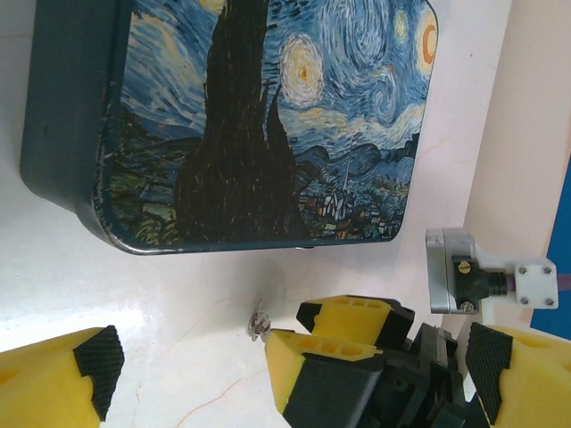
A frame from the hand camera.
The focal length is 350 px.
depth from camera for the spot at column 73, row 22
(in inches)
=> Approximately 3.5 in.
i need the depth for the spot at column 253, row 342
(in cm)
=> Approximately 24.0 cm.
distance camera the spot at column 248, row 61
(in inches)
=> Approximately 3.9 in.
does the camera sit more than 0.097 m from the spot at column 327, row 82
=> Yes.
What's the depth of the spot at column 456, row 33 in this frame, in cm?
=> Approximately 42.5 cm.
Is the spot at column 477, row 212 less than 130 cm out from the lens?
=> Yes.
